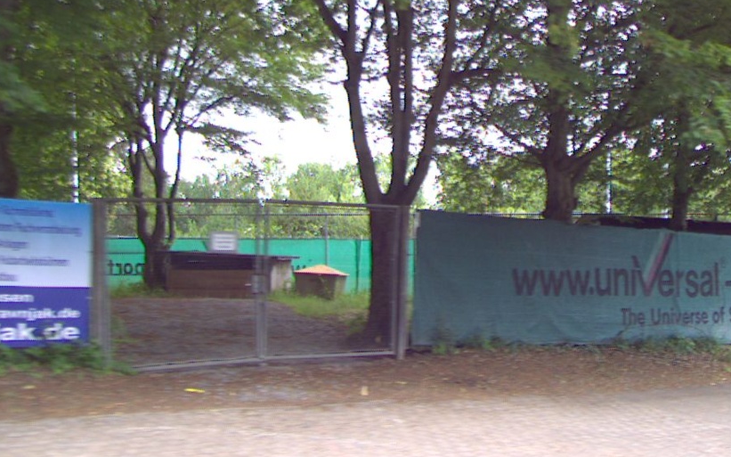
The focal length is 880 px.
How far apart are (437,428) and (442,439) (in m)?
0.39

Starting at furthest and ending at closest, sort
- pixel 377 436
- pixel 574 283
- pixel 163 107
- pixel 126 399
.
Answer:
1. pixel 163 107
2. pixel 574 283
3. pixel 126 399
4. pixel 377 436

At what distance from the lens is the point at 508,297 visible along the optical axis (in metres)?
13.1

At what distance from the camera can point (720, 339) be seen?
1527 centimetres

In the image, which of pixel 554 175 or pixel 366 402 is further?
pixel 554 175

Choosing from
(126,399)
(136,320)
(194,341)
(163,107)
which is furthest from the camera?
(163,107)

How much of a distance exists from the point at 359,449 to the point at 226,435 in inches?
45.0

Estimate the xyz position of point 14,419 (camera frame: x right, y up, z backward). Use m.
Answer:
(-3.09, -1.61, -7.63)

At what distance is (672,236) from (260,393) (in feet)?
28.2

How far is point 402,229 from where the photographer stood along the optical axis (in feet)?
39.9

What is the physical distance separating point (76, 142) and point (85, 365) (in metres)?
12.0

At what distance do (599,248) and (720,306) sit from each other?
3077 mm

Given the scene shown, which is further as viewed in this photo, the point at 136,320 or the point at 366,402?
the point at 136,320

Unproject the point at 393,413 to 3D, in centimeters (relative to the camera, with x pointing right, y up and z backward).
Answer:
(27, -176, -855)

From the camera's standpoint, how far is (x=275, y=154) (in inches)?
936

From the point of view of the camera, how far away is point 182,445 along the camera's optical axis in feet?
23.1

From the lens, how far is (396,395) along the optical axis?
944 centimetres

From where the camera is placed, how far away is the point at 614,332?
14095 mm

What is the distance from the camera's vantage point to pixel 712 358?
44.6 feet

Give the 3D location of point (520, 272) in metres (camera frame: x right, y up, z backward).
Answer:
(2.35, -0.65, -13.28)

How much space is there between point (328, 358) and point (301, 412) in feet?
10.8

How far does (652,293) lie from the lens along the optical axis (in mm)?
14666

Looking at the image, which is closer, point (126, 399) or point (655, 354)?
point (126, 399)
